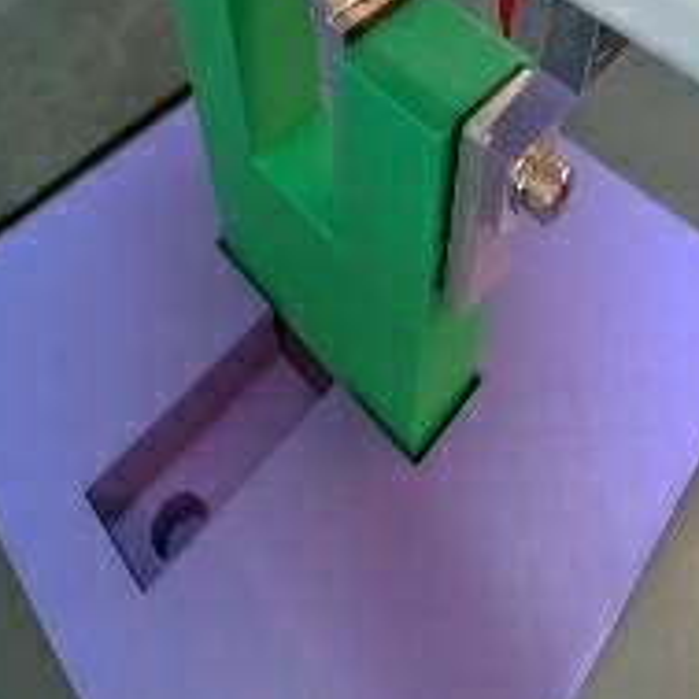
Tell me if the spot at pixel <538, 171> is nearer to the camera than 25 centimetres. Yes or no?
Yes
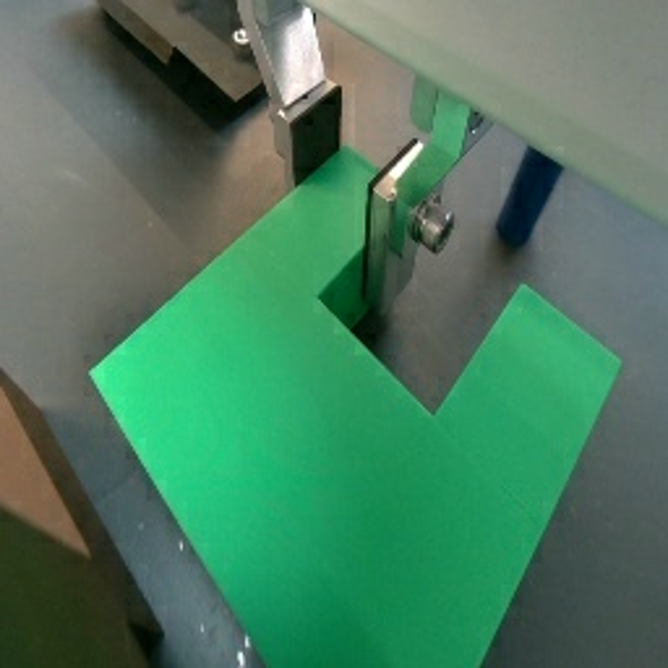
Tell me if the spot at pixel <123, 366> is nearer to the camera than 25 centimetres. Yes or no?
Yes
